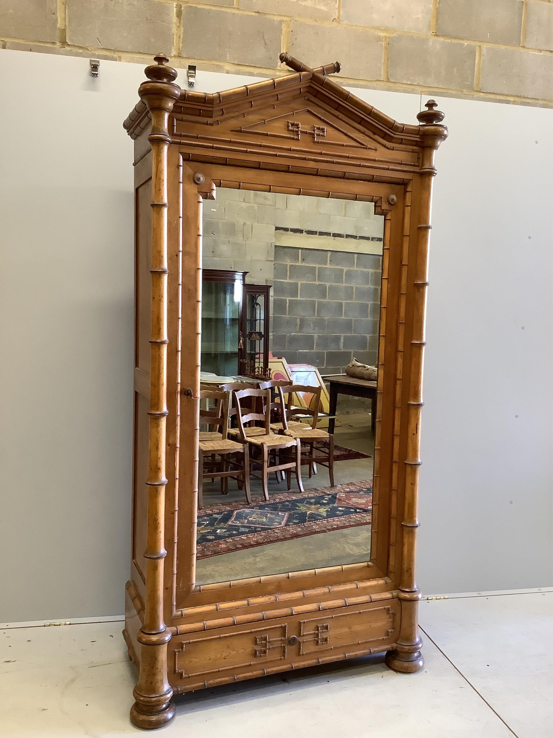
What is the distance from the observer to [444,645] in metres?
2.57

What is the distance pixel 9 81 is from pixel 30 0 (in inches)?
17.6

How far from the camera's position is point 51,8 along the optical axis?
256cm

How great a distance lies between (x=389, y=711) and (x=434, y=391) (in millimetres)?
1367

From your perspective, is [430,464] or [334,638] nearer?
[334,638]

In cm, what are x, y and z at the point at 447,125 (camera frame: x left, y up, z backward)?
(-78, 111, -280)

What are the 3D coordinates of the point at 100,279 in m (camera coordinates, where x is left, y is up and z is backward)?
(0.72, 0.37, -2.53)

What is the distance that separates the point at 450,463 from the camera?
294cm

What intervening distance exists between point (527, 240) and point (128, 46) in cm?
202

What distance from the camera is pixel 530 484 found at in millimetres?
3059

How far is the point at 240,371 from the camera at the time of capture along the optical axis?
86.5 inches

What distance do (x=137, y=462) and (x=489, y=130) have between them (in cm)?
217

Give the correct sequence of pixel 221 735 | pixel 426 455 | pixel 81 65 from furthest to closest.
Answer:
1. pixel 426 455
2. pixel 81 65
3. pixel 221 735

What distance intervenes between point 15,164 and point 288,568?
6.15 ft

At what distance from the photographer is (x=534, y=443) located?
304 centimetres

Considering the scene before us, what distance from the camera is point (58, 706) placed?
2090 millimetres

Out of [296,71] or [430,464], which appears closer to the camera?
[296,71]

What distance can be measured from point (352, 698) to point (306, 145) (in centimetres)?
194

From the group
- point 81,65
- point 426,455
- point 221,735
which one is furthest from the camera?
point 426,455

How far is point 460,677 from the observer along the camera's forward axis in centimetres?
234

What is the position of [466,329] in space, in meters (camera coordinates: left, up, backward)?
(-0.90, 0.19, -2.91)

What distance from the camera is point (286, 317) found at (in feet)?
7.22

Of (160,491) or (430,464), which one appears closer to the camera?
(160,491)
